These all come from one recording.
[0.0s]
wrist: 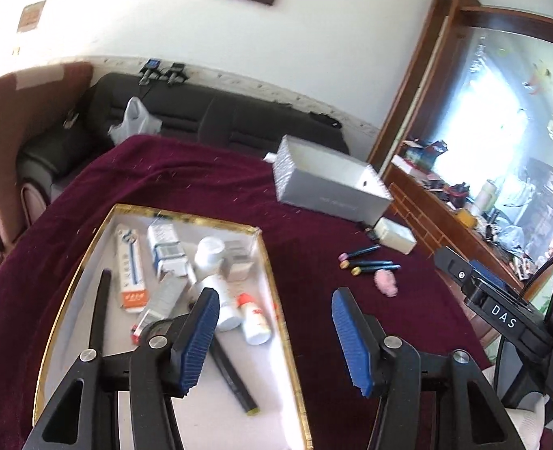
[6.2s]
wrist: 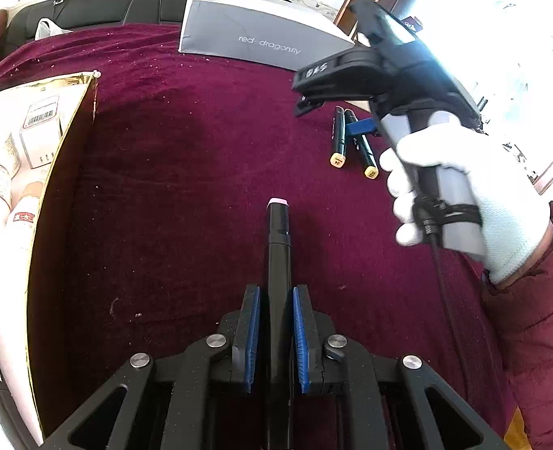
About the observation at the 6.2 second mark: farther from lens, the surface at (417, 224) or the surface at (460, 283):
surface at (460, 283)
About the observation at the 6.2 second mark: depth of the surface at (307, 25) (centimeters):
29.7
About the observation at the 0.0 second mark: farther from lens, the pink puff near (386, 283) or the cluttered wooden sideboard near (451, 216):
cluttered wooden sideboard
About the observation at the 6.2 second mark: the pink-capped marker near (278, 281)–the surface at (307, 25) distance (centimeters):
38.8
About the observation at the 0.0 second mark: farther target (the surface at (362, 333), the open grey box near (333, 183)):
open grey box near (333, 183)
